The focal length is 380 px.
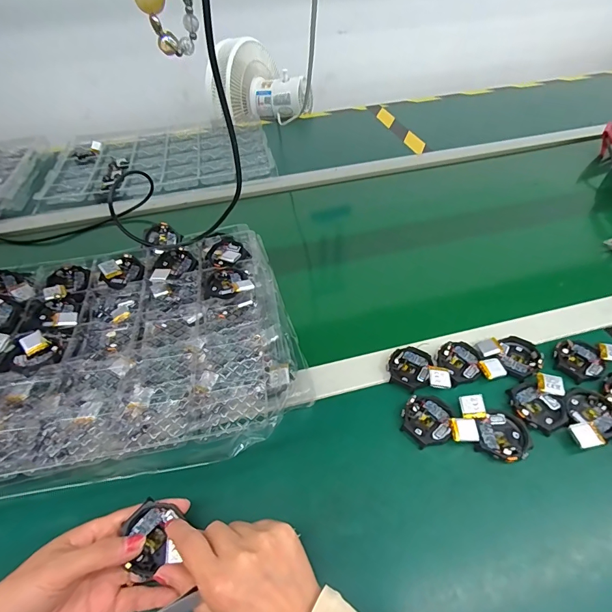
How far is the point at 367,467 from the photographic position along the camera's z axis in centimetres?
35.1

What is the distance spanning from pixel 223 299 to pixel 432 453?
0.915 feet

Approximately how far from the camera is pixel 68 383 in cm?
38.3

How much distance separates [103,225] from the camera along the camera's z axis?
657 mm

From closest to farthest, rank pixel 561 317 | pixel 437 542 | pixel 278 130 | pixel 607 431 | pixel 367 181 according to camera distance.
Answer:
pixel 437 542 < pixel 607 431 < pixel 561 317 < pixel 367 181 < pixel 278 130

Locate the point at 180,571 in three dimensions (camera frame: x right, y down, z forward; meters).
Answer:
(-0.090, 0.190, 0.271)

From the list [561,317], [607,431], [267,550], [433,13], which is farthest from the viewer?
[433,13]

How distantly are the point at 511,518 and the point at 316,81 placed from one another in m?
1.963

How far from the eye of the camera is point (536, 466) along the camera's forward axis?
0.351 m

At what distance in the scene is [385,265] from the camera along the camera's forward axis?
91.0 cm

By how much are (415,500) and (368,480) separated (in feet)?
0.140

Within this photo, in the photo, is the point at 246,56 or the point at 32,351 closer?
the point at 32,351

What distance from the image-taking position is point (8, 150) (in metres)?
0.849

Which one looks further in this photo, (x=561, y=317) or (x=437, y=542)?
(x=561, y=317)

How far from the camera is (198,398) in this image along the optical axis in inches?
14.02

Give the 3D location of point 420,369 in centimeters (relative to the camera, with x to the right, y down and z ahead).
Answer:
(12.6, 7.0, 41.5)

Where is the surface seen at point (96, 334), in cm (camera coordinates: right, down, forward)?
(-23.8, 3.3, 43.0)

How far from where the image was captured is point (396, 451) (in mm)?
359

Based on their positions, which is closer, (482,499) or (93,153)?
(482,499)

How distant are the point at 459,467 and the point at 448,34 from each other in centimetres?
231.6

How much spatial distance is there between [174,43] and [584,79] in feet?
4.604

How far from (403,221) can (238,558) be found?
2.557ft

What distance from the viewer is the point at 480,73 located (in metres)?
2.115
